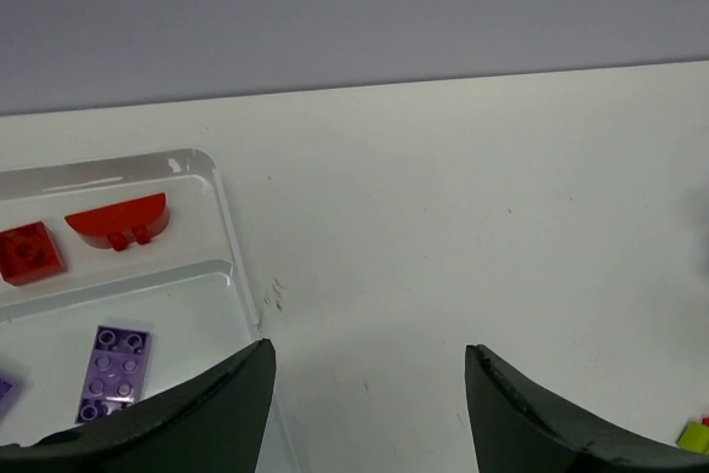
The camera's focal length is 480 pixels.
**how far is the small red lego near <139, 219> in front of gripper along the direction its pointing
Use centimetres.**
16.2

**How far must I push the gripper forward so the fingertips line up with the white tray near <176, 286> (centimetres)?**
14.3

